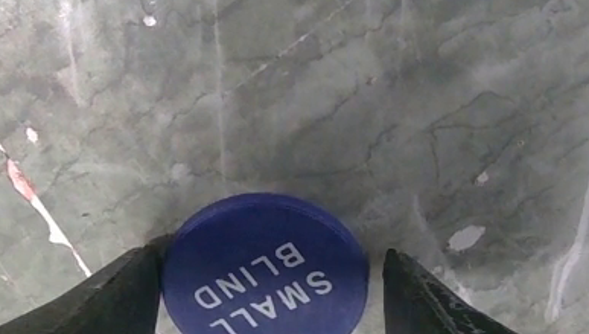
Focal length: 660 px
Could you work out the distance between the point at (471, 130) and the point at (507, 267), in mm? Digits only. 37
what is distance of the point at (524, 115) to the camera
Give it in mm. Digits only. 134
Checking: how far is the point at (499, 244) from my camera right now, in mm? Digits only. 148
What's the camera's distance to the point at (522, 293), in mm? Digits only. 154
The point at (471, 130) — depth, in mm? Digits only. 136
How far away from the viewer does the point at (64, 278) sit, in mm? Digits only. 154
How far from the camera would you say the point at (507, 267) is, in mm? Digits only. 151
